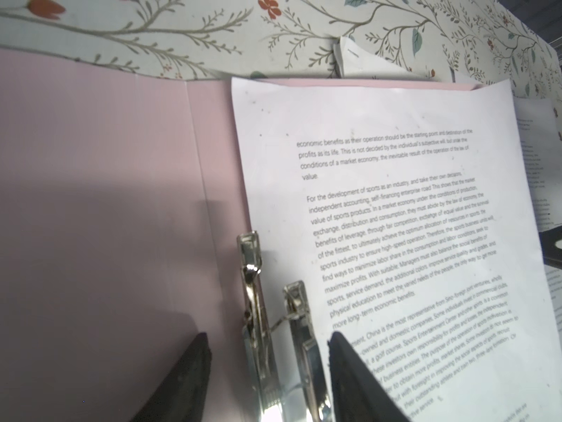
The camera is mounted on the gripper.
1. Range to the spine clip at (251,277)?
9.7 cm
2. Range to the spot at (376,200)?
15.1 cm
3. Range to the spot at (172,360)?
9.0 cm
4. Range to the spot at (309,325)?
9.8 cm
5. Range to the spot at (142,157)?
9.5 cm
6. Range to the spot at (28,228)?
7.5 cm
